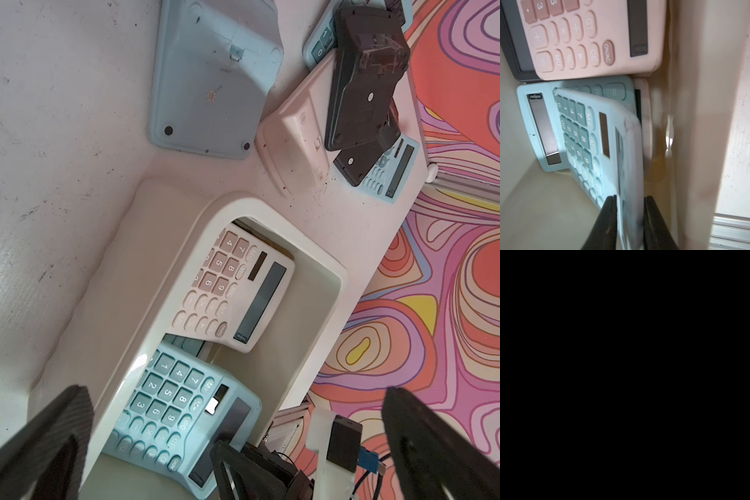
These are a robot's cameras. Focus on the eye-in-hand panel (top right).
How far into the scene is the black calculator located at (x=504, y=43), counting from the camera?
6.3 in
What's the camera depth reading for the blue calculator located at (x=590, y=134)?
5.0 in
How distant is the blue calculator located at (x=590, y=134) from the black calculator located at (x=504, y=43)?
5.6 in
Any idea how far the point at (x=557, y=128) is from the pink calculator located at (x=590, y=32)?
4.8 in
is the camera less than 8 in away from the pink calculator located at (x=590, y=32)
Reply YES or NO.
YES
